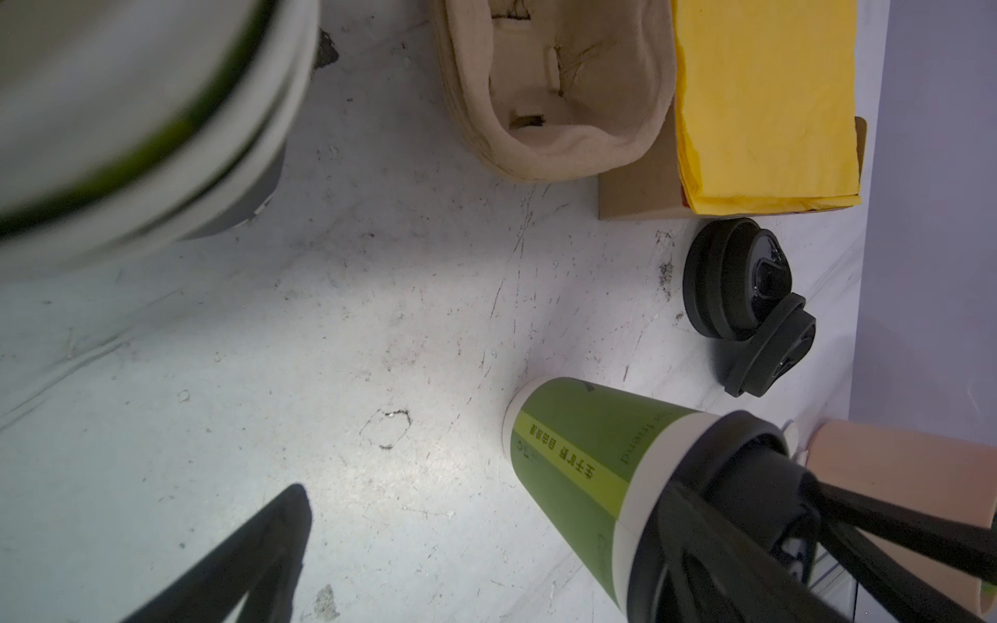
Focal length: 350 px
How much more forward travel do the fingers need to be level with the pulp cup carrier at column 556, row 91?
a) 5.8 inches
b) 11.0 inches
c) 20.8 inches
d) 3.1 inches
a
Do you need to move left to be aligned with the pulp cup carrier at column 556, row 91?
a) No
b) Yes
a
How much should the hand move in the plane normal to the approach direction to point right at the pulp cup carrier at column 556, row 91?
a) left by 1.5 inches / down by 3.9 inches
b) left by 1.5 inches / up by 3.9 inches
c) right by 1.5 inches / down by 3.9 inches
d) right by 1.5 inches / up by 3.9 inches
d
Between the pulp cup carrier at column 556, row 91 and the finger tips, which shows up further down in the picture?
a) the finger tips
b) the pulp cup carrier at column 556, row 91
a
